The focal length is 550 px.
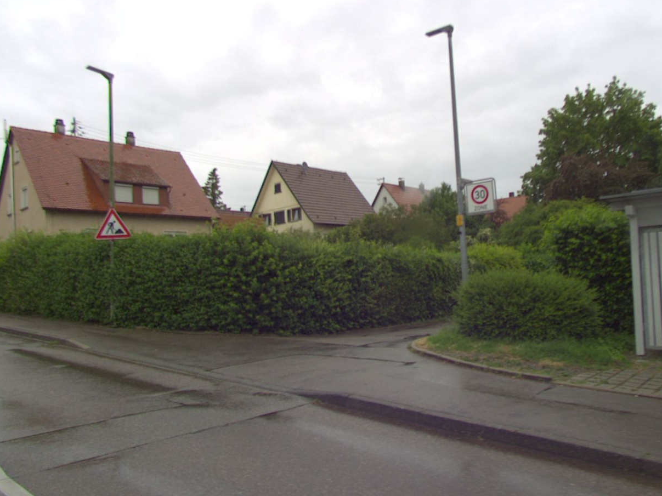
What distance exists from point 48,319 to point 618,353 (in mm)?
15213

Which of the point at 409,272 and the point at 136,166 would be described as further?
the point at 136,166

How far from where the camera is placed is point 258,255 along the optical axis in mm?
12984

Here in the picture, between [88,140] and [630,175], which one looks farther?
[88,140]

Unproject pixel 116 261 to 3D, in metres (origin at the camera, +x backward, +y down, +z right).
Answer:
(-13.45, 0.33, -5.05)

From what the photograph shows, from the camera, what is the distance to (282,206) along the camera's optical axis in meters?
47.0

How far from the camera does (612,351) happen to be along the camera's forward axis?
7.41m

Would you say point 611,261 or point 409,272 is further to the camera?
point 409,272

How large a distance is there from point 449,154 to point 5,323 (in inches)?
543

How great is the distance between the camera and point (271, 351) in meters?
13.3

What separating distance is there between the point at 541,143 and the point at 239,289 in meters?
32.4

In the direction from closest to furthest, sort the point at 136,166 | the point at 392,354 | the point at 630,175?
the point at 392,354, the point at 630,175, the point at 136,166

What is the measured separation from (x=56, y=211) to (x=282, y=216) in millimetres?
19673

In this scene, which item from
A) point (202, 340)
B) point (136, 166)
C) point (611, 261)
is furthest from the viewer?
point (136, 166)

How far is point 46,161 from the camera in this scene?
33.1 m

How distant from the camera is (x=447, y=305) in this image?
1868 cm

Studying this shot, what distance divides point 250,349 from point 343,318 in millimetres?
2866

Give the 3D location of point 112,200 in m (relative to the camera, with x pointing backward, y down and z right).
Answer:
(-33.07, -2.69, -12.61)

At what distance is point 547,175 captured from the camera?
35.0 m

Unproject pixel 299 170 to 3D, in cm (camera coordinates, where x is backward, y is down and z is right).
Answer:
(-4923, -668, -272)

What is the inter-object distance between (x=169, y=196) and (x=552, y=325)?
104 ft

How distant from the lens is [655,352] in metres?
7.45

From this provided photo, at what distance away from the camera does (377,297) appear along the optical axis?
15.7 meters
